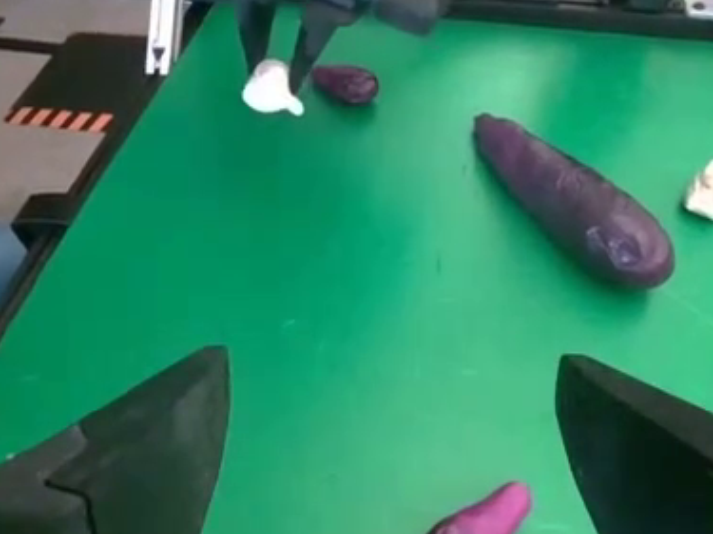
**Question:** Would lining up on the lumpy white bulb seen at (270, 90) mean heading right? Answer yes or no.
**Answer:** No

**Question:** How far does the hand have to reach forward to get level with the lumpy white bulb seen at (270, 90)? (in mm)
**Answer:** Approx. 299 mm.

